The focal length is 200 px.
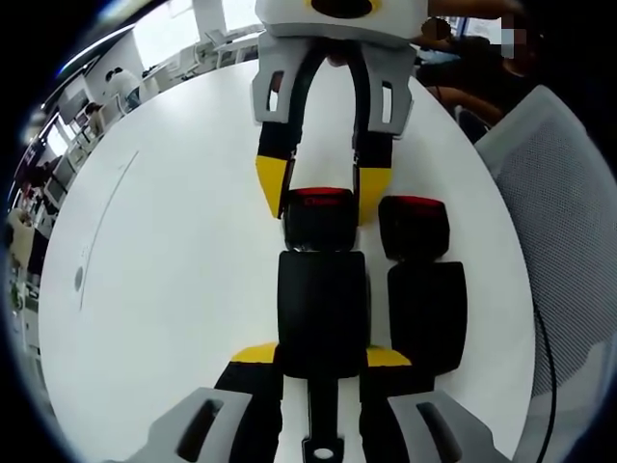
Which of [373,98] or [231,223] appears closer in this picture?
[373,98]

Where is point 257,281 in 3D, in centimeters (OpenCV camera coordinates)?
(-4.4, 2.6, 14.8)

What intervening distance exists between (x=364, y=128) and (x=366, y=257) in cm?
9.2

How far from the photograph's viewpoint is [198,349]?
0.126 m

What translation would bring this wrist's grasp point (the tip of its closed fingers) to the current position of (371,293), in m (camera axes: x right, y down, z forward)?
(0.036, -0.024, 0.026)

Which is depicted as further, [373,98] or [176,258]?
[176,258]

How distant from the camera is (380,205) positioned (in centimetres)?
14.8

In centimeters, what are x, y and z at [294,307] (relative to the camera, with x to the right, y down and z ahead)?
(-1.2, 3.2, 10.5)

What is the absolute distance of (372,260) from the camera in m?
0.151

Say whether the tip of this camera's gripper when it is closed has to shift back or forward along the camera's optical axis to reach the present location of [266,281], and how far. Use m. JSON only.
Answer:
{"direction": "forward", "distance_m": 0.032}

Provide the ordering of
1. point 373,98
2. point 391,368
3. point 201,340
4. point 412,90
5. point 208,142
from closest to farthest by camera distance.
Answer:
point 391,368 → point 373,98 → point 201,340 → point 208,142 → point 412,90

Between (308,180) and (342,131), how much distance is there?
3.52 inches

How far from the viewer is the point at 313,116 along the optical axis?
229 mm

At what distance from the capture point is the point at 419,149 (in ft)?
0.664

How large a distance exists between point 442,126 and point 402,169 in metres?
0.150

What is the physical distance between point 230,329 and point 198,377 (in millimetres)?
54

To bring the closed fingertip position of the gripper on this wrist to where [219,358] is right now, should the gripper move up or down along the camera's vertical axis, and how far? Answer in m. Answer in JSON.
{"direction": "down", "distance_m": 0.026}

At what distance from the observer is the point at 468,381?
10.7cm

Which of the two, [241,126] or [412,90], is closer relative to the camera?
[241,126]

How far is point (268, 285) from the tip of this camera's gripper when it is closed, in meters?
0.058

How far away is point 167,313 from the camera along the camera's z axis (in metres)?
0.137

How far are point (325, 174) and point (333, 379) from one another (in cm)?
16.8

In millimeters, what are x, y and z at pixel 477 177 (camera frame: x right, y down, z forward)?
(203, -86, 188)

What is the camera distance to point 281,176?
134 millimetres

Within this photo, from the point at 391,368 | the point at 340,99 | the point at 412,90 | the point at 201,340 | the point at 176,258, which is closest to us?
the point at 391,368

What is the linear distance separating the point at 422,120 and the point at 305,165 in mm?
204

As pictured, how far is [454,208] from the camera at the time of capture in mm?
170
